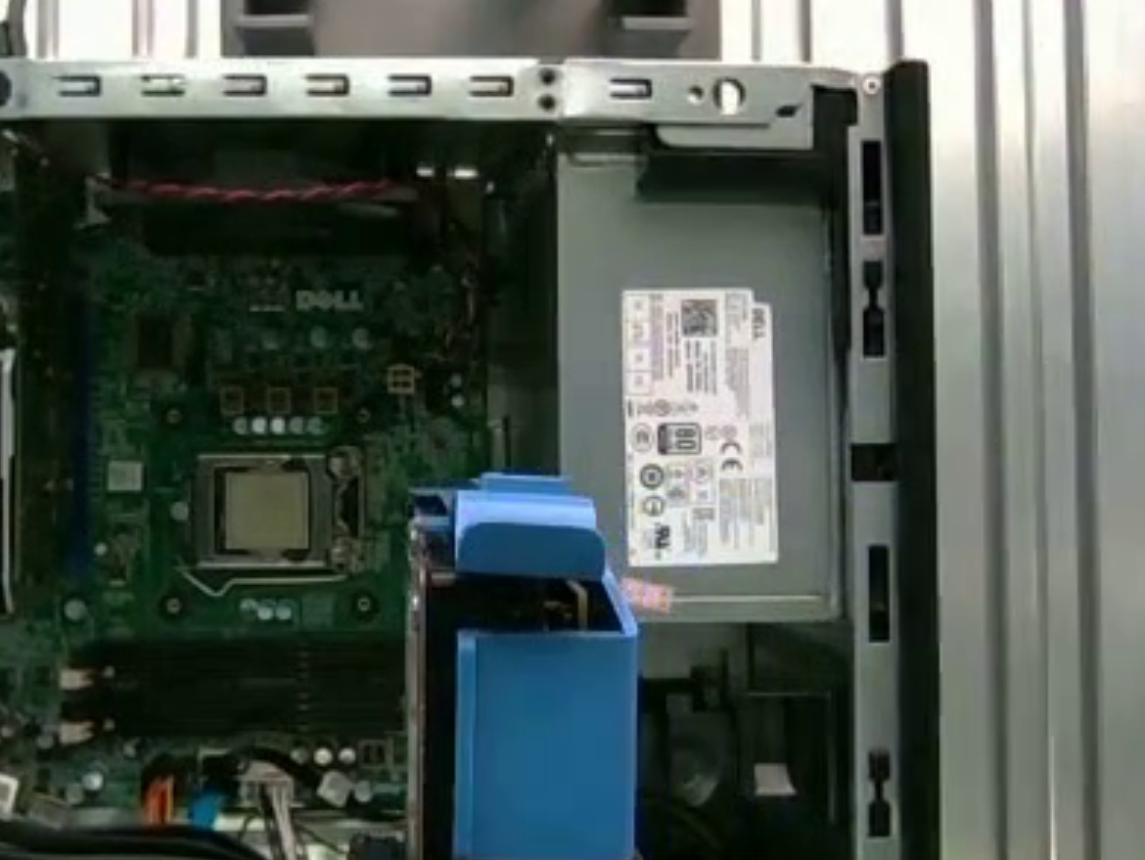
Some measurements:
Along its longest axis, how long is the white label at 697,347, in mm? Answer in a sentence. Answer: The longest side of the white label at 697,347 is approximately 77 millimetres.
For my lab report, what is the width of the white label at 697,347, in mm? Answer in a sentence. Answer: To fit around the white label at 697,347, the fingers should spread 42 millimetres.
